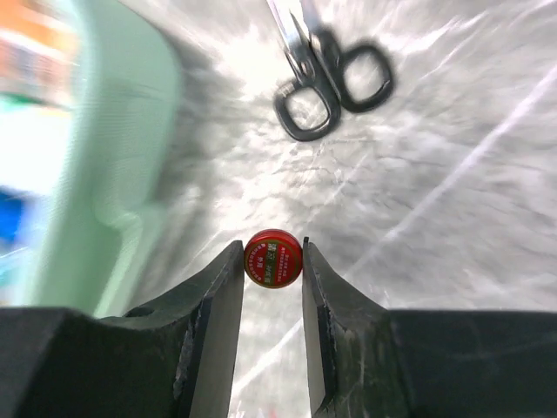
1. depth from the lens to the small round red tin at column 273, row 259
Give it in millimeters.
~138 millimeters
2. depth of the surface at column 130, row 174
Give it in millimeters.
~151 millimeters
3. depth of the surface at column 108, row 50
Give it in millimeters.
~116 millimeters
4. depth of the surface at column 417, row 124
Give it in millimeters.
~179 millimeters
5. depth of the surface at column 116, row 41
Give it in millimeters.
~122 millimeters
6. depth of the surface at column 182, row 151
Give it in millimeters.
~193 millimeters
